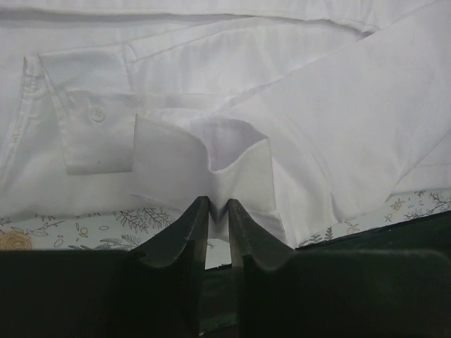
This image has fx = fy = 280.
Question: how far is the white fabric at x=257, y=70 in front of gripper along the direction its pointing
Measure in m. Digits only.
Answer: 0.147

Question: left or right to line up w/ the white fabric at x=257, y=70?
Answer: right

